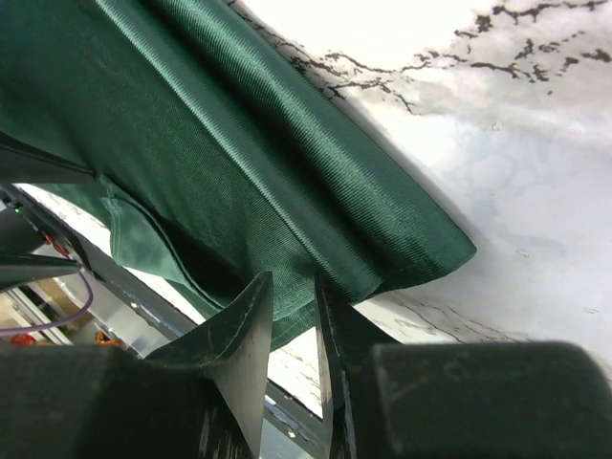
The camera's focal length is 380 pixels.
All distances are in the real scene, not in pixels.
1. What's the as-the-crow-flies distance from pixel x=506, y=306 to pixel x=47, y=84? A rough figure will do.
232 millimetres
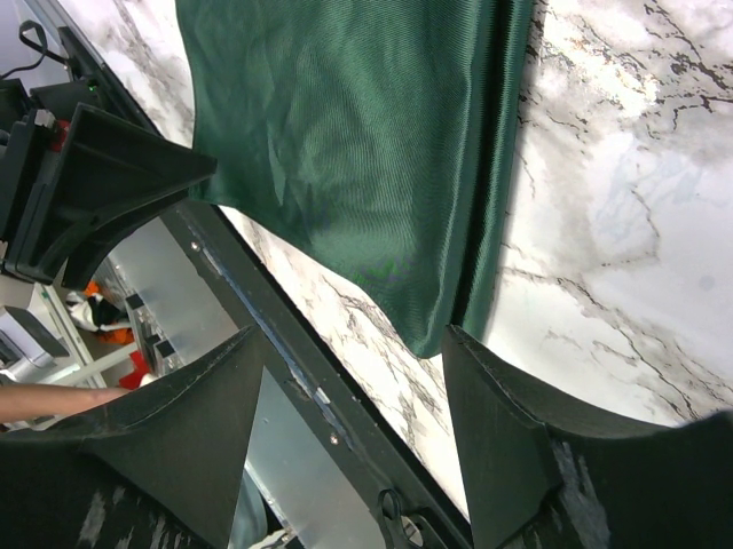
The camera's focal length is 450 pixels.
2. What's the as-the-crow-flies distance from pixel x=707, y=428 to pixel x=133, y=180? A rough figure will do.
292 millimetres
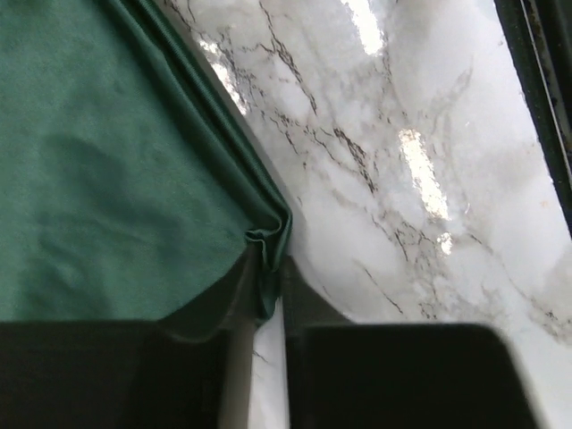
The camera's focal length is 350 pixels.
3. What's the as-the-crow-flies distance from pixel x=125, y=199 to pixel x=138, y=193? A rough figure will do.
7 millimetres
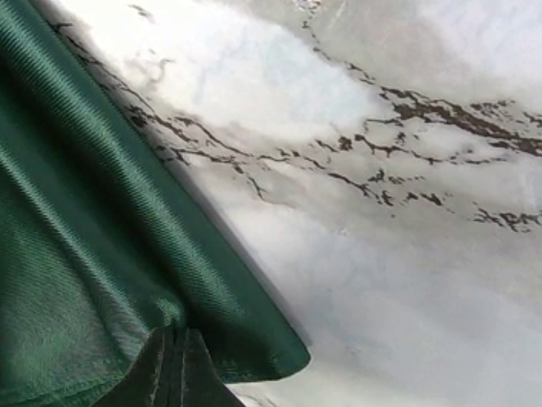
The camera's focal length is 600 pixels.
4. What's the as-the-crow-flies distance from pixel x=106, y=8 to pixel x=381, y=358? A rough figure will do.
96 millimetres
